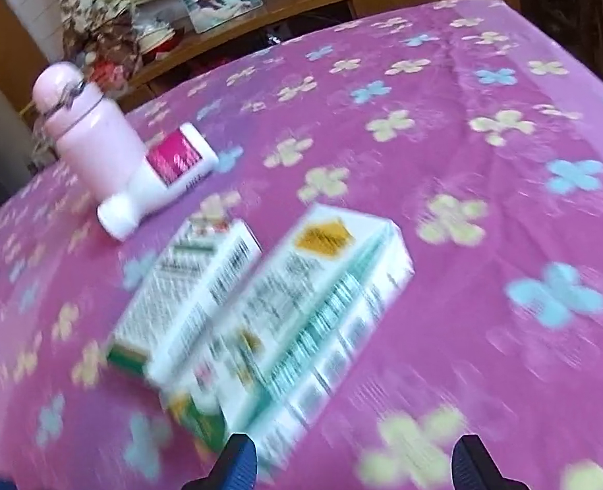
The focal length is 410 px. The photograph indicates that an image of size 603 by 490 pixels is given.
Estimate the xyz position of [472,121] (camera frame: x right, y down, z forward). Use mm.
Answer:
(120, -97, 272)

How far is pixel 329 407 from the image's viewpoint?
165mm

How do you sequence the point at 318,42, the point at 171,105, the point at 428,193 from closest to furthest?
1. the point at 428,193
2. the point at 318,42
3. the point at 171,105

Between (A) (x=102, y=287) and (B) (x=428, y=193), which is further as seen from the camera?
(A) (x=102, y=287)

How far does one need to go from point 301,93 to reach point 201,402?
1.148 feet

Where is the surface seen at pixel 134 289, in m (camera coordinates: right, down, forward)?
(-0.127, 0.028, 0.291)

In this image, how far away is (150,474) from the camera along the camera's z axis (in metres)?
0.177

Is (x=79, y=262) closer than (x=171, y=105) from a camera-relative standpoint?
Yes

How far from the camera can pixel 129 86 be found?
126.7 centimetres

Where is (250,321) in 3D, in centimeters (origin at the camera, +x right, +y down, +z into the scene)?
(-2.1, 3.1, 16.4)

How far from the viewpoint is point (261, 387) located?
0.141 metres

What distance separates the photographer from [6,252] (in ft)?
1.831

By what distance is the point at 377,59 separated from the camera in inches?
16.34

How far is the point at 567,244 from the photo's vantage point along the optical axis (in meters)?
0.174

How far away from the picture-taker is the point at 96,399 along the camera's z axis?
0.757ft

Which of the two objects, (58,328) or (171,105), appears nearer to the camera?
(58,328)

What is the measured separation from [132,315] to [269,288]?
101mm

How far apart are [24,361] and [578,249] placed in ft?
1.429

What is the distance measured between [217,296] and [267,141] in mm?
181

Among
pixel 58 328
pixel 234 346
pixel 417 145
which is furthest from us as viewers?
pixel 58 328

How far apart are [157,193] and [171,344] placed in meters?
0.172

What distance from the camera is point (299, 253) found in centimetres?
18.0
